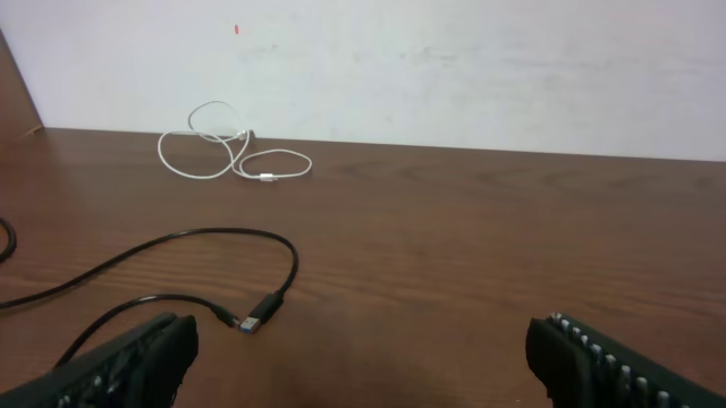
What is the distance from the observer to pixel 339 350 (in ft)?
0.915

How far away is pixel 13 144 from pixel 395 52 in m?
0.604

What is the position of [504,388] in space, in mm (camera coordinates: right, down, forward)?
(98, 129, 258)

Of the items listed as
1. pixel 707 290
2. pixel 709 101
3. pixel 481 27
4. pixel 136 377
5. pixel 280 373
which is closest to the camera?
pixel 136 377

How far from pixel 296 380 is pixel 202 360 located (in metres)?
0.072

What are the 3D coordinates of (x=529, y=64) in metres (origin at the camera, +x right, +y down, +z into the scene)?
(0.242, -0.208, 0.542)

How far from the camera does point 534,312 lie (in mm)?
319

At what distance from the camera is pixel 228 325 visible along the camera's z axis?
0.966 feet

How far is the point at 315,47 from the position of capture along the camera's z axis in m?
0.540

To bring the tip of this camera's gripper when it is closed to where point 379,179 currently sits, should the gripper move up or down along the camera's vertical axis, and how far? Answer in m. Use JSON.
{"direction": "up", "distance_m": 0.068}

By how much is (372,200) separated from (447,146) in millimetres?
214

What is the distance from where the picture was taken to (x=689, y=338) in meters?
0.302

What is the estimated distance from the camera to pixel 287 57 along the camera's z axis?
1.802 feet

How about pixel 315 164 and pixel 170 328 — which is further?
pixel 315 164

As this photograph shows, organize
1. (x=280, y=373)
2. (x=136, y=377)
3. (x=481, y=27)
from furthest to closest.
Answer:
1. (x=481, y=27)
2. (x=280, y=373)
3. (x=136, y=377)

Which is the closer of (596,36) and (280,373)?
(280,373)

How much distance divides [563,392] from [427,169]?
47.2 centimetres

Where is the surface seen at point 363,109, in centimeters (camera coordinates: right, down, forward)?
(-0.3, -15.1, 58.6)

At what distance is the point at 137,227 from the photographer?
15.75 inches

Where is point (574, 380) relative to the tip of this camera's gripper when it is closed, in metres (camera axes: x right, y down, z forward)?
(0.044, 0.002, -0.021)

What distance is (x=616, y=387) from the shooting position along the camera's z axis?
0.064m

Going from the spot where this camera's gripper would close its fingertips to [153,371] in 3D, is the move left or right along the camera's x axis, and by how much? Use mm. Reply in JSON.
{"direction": "left", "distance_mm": 42}

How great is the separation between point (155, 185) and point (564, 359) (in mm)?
511

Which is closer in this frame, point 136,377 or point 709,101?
point 136,377

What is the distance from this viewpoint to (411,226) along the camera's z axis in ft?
1.381

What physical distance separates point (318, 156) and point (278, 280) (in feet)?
0.875

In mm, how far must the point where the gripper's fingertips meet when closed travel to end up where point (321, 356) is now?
199
